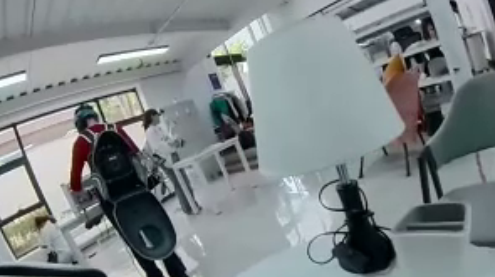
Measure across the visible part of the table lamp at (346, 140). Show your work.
Actual span ≈ 15.6 cm
Endpoints: (281, 176), (397, 114)
Apparent span = √((397 - 281)² + (176 - 114)²) = 132 px
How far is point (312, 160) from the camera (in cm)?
27.2
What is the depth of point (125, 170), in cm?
137.4
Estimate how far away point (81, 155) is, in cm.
131.0
